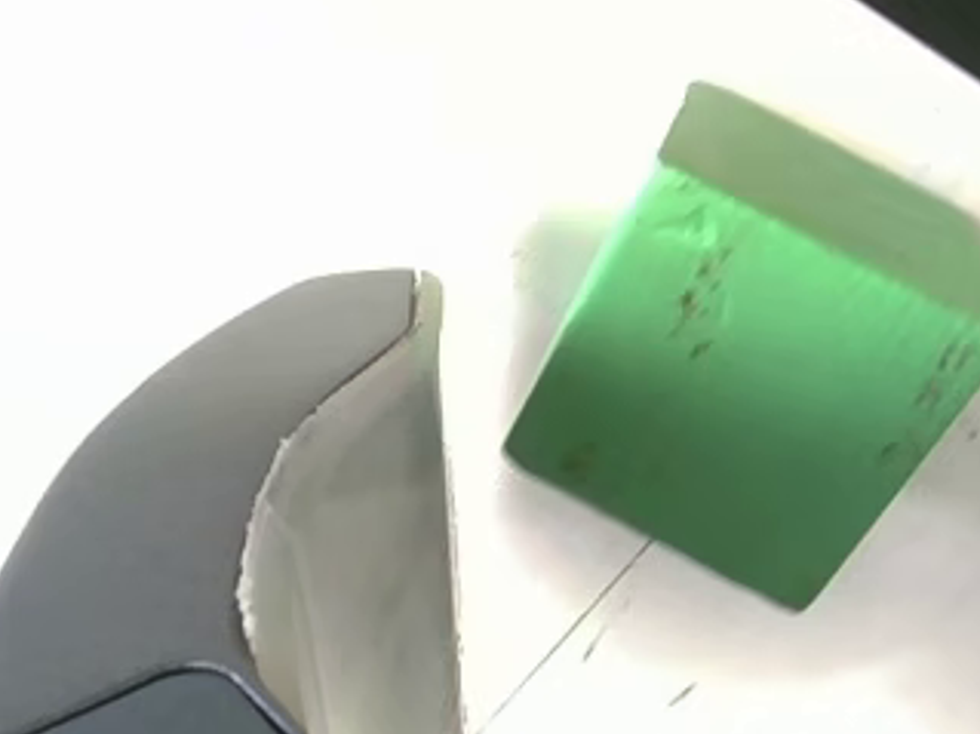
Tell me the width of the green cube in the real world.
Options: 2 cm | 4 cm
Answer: 4 cm
